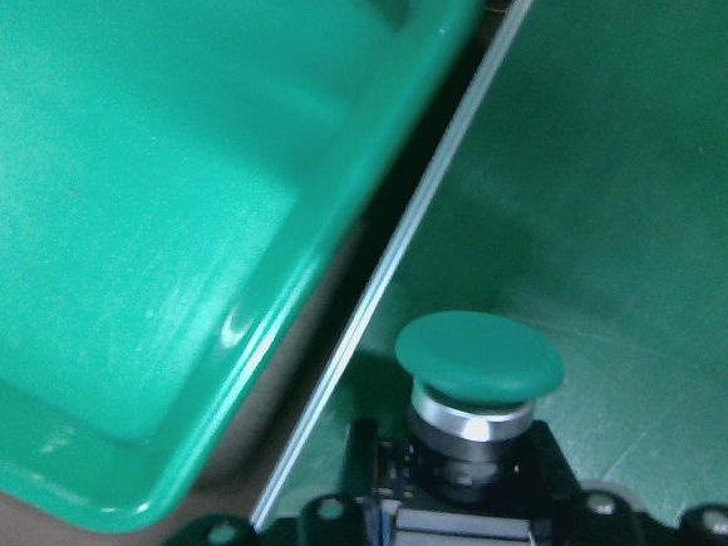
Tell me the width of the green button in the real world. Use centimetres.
For the green button, the width is 3.9 cm.
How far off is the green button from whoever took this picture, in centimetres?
The distance between the lens and the green button is 13.5 cm.
